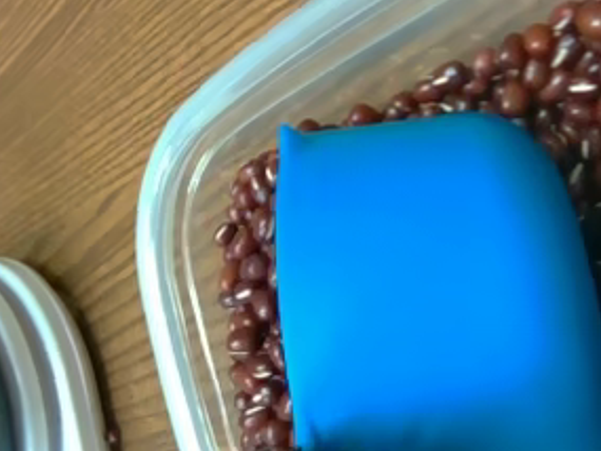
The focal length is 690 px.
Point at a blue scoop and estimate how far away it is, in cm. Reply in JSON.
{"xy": [446, 359], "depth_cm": 10.3}
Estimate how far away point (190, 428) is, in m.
0.163
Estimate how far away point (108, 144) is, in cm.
30.6
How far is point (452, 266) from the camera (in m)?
0.107
